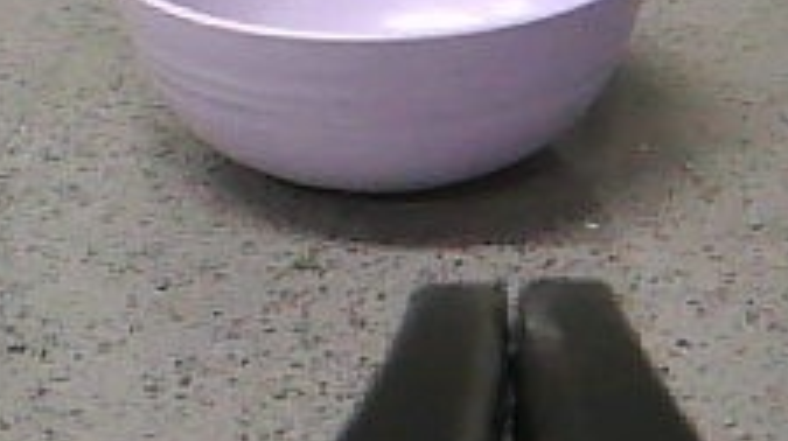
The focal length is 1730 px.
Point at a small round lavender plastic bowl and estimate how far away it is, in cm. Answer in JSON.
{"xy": [383, 64], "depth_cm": 36.6}
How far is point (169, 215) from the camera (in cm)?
41.1
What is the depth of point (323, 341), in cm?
36.1
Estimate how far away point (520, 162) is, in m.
0.43
